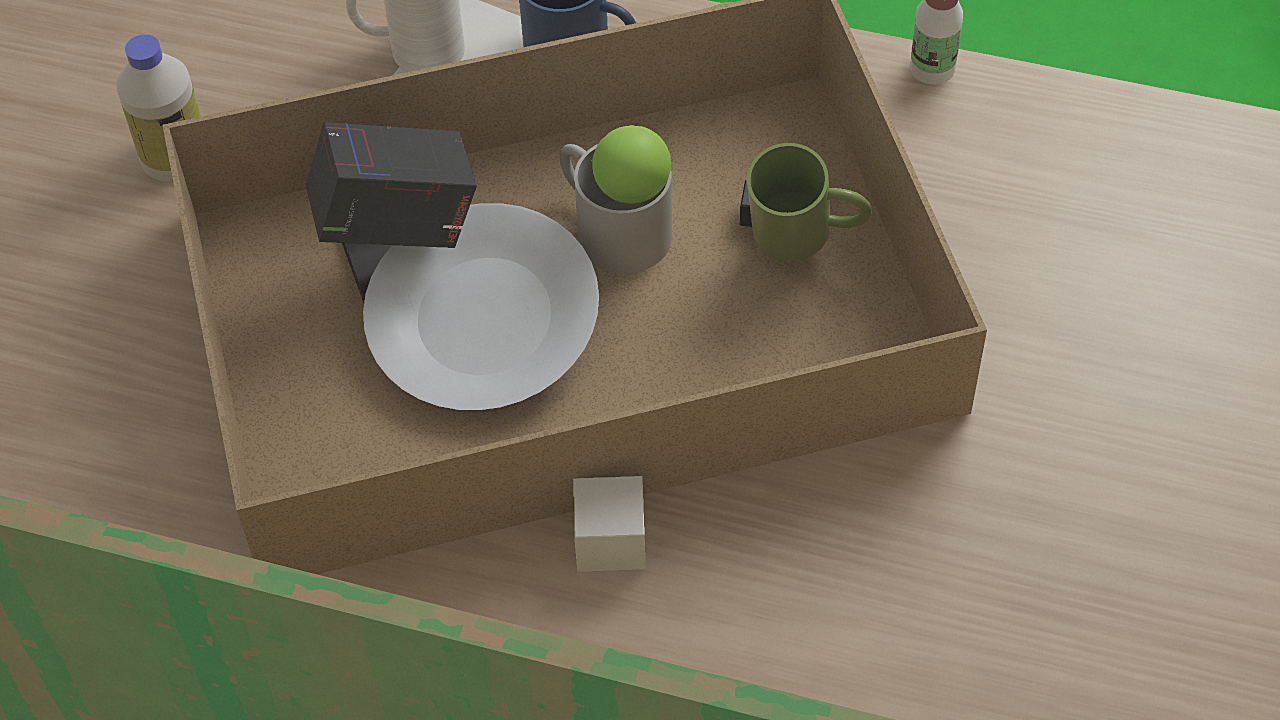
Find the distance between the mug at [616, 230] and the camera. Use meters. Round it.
1.8 m
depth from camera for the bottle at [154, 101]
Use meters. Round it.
1.9 m
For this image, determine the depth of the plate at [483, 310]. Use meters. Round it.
1.8 m
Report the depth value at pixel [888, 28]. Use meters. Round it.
3.1 m
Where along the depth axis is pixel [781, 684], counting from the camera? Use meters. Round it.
1.7 m
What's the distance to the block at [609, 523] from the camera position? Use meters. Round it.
1.7 m
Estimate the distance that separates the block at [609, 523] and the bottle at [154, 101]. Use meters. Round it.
0.6 m
